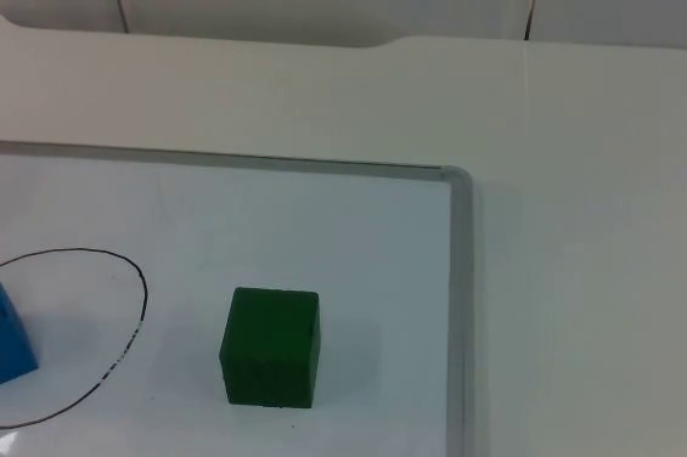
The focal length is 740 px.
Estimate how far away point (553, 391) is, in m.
0.448
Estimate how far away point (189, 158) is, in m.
0.581
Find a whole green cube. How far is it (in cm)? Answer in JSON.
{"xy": [271, 347], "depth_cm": 39.7}
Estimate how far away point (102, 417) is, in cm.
42.8
